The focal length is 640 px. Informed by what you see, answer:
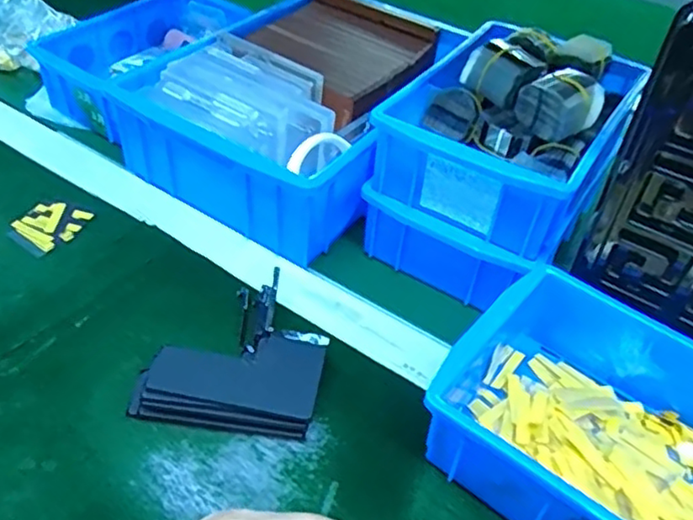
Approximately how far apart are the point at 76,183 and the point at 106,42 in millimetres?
186

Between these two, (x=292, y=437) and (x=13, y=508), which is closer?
(x=13, y=508)

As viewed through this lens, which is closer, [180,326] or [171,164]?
[180,326]

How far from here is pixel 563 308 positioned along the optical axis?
405 millimetres

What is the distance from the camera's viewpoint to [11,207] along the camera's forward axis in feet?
1.600

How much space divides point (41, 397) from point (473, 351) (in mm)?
251

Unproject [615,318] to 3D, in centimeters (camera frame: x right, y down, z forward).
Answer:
(16.2, 3.5, 39.2)

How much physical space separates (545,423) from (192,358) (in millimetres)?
207

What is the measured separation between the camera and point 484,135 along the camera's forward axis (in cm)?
45.5

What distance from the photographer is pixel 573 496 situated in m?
0.302

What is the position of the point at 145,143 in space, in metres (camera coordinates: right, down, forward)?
(-0.160, -0.092, 0.498)

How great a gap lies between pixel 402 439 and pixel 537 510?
0.086 meters

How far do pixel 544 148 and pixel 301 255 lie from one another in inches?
7.14

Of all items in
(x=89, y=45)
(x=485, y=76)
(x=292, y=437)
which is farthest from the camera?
(x=89, y=45)

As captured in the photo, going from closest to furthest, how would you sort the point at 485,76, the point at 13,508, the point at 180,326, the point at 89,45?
the point at 13,508 → the point at 180,326 → the point at 485,76 → the point at 89,45

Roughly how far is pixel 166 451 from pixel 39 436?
0.072 m

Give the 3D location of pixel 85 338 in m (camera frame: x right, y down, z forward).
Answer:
(-0.168, 0.051, 0.402)

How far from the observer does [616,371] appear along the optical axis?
403mm

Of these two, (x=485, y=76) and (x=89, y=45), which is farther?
(x=89, y=45)

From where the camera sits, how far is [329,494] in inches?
13.55

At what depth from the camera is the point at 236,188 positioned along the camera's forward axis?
458 millimetres

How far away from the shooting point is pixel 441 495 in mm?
348

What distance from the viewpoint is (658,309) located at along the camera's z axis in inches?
14.88
